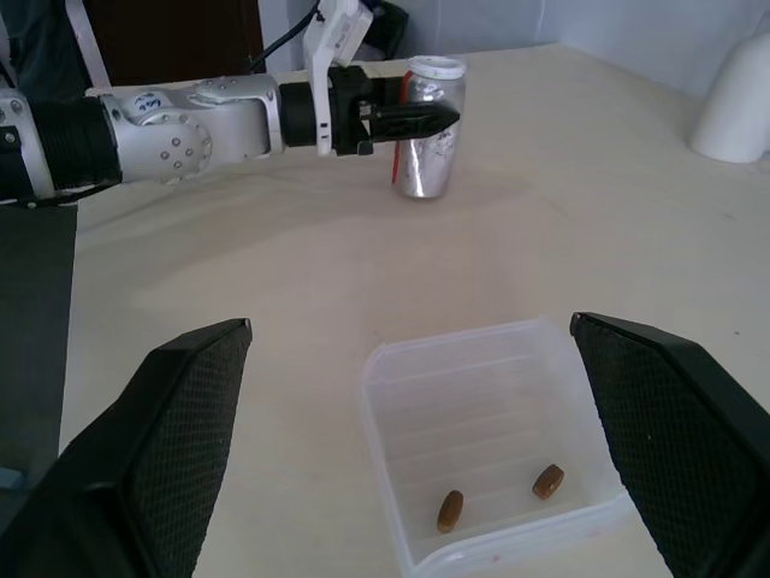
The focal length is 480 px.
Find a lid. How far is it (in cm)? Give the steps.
Pixel: (431, 66)
Edges: (409, 67), (466, 67)
Size in the image = 466 - 409 = 57 px
Actual size ~ 4.5 cm
Depth = focal length * actual size / size in the image = 480 * 4.5 / 57 = 37.9 cm
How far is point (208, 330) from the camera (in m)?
0.088
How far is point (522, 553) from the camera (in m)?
0.202
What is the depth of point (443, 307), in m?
0.324
